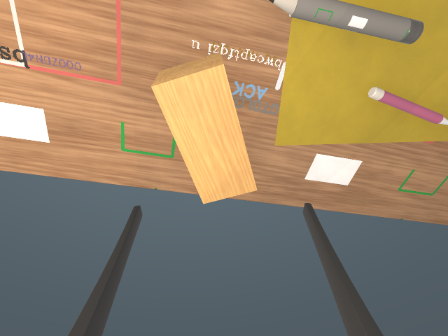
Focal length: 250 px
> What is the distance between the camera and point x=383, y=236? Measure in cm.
179.7
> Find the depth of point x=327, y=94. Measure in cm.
23.7
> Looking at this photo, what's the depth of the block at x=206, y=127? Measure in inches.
7.9
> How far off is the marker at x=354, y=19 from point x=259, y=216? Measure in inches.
58.5
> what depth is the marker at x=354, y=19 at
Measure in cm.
18.8
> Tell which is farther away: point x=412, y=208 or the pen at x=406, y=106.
point x=412, y=208
